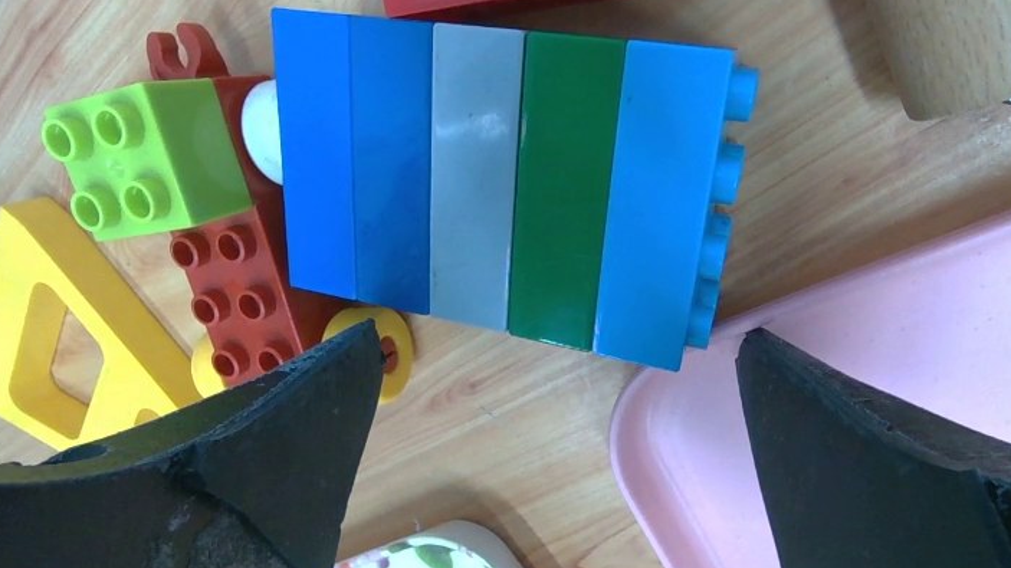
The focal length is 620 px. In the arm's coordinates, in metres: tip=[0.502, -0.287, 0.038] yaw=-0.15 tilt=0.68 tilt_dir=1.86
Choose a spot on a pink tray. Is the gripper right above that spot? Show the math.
Pink tray: at (1000, 324)
Spot straight below the gripper: (580, 313)
Error right in the image ≈ 0.095 m
Error up in the image ≈ 0.009 m
Image right, in the arm's axes = (cos(yaw), sin(yaw)) = (cos(-0.15), sin(-0.15)) = (0.989, -0.149)
Image up, in the arm's axes = (-sin(yaw), cos(yaw)) = (0.149, 0.989)
Move = error right × image right + error up × image up = 0.095 × (0.989, -0.149) + 0.009 × (0.149, 0.989) = (0.095, -0.005) m
New position = tip + move = (0.502, -0.287) + (0.095, -0.005) = (0.597, -0.292) m
Length of the move = √(0.095² + (-0.005)²) = 0.095 m
Lined up (within 0.02 m)? 0.095 ≥ 0.02, so no
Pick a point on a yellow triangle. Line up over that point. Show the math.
Yellow triangle: at (52, 273)
Spot straight below the gripper: (580, 313)
Error right in the image ≈ -0.177 m
Error up in the image ≈ -0.005 m (measured in the arm's xy plane; from this camera angle, the point appears above the landing spot)
Image right, in the arm's axes = (cos(yaw), sin(yaw)) = (cos(-0.15), sin(-0.15)) = (0.989, -0.149)
Image up, in the arm's axes = (-sin(yaw), cos(yaw)) = (0.149, 0.989)
Move = error right × image right + error up × image up = -0.177 × (0.989, -0.149) + (-0.005) × (0.149, 0.989) = (-0.176, 0.021) m
New position = tip + move = (0.502, -0.287) + (-0.176, 0.021) = (0.326, -0.266) m
Length of the move = √((-0.176)² + 0.021²) = 0.177 m
Lined up to begin with (within 0.02 m)? 0.177 ≥ 0.02, so no
